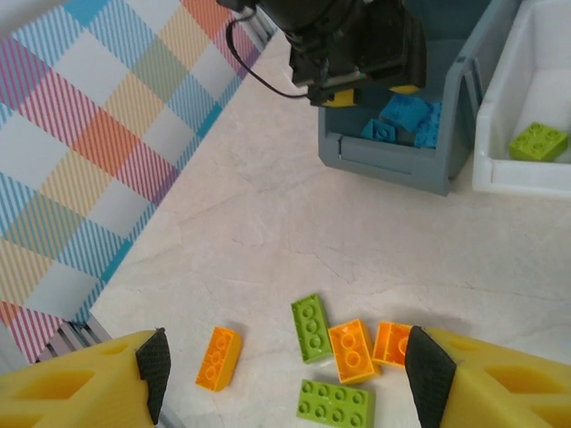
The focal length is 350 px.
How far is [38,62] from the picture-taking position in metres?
0.528

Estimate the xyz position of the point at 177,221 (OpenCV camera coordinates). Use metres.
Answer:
(-0.176, 0.011, 0.590)

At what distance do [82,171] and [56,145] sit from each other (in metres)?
0.057

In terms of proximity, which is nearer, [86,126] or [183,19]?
[86,126]

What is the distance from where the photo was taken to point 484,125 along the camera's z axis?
28.8 cm

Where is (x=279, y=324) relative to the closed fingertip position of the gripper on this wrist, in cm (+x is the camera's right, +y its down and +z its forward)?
(-0.3, 8.4, 29.1)

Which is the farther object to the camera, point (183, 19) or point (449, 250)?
point (183, 19)

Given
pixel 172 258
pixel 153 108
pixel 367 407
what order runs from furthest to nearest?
pixel 153 108
pixel 172 258
pixel 367 407

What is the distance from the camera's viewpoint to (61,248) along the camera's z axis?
23.63 inches

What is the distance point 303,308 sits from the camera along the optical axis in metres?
0.362

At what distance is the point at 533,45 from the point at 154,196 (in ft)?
2.092

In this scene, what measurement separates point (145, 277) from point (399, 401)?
41.9cm

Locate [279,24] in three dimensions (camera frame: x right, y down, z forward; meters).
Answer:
(-0.001, -0.130, 0.237)

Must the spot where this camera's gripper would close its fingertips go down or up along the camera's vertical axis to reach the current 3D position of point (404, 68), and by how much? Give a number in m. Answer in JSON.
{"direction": "up", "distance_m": 0.147}

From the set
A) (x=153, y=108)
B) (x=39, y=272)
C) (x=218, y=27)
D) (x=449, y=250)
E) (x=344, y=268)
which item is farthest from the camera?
(x=218, y=27)

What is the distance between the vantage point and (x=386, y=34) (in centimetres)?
25.9

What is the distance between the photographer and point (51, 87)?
54.5 cm

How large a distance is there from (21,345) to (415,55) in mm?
717

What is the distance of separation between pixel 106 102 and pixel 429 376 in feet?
2.199

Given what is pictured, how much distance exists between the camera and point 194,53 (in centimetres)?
71.0

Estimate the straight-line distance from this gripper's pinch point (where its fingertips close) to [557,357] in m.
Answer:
0.258

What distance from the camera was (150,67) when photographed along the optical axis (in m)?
0.652

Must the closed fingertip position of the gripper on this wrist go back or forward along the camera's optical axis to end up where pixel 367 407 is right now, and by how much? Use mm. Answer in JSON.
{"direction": "forward", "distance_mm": 187}

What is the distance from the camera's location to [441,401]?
0.075 m

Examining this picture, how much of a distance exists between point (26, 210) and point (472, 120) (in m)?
0.630

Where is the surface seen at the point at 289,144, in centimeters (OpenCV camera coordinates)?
(1.2, -10.9, 53.5)

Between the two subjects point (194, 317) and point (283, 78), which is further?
point (283, 78)
